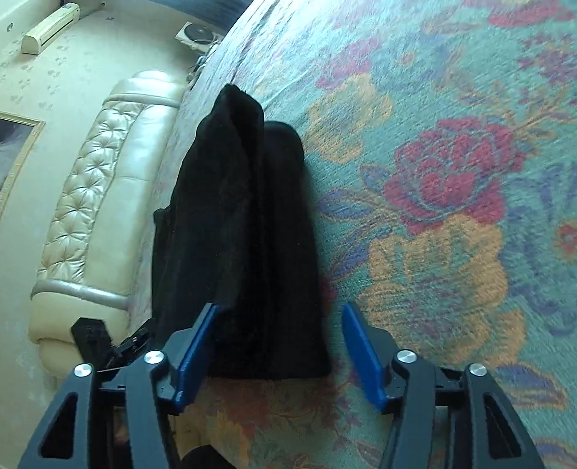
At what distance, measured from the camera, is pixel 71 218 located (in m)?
0.97

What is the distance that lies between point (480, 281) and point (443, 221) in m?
0.03

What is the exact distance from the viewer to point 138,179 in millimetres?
1158

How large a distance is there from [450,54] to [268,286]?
16.2cm

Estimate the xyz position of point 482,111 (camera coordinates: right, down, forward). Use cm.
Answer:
(8.4, -5.4, 7.8)

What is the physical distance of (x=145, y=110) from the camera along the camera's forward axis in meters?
1.30

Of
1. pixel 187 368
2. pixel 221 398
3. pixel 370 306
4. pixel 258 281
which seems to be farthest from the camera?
pixel 221 398

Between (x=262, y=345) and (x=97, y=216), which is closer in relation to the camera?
(x=262, y=345)

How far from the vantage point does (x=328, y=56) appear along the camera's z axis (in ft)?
0.62

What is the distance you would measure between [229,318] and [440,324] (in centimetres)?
9.4

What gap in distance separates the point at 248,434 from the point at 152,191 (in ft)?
4.09

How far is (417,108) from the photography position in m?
0.11

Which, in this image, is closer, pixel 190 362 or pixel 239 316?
pixel 190 362

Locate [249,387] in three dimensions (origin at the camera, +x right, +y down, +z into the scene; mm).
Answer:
(-27, 107, 156)

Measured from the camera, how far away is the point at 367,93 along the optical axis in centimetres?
14.0

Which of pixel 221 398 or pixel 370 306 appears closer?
pixel 370 306

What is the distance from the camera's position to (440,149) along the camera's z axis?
0.09 m

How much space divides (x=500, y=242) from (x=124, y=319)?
4.027 ft

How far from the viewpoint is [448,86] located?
3.66 inches

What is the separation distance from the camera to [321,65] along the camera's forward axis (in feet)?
0.64

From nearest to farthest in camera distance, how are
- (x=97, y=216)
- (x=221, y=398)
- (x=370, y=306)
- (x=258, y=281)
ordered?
1. (x=370, y=306)
2. (x=258, y=281)
3. (x=221, y=398)
4. (x=97, y=216)

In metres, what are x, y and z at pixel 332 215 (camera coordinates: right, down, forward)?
(0.024, -0.010, 0.140)

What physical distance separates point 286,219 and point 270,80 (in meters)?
0.24
